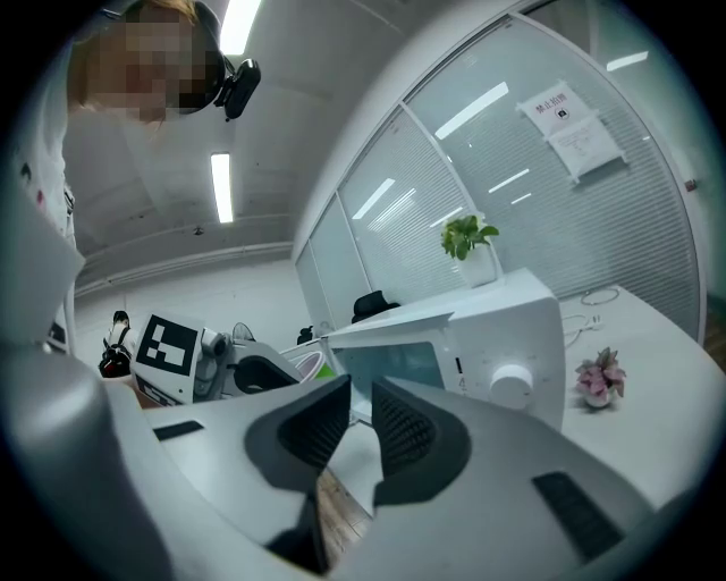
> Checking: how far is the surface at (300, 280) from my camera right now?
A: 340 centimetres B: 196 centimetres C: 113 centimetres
A
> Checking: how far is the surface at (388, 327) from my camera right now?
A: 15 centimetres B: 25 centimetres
B
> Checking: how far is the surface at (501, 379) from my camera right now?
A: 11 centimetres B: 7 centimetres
A
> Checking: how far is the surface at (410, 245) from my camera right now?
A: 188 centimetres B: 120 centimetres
B
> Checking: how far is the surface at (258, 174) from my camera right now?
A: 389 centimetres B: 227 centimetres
B
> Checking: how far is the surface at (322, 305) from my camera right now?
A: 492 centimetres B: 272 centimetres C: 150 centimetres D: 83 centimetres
B
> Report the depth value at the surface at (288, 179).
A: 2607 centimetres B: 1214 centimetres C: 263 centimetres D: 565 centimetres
C
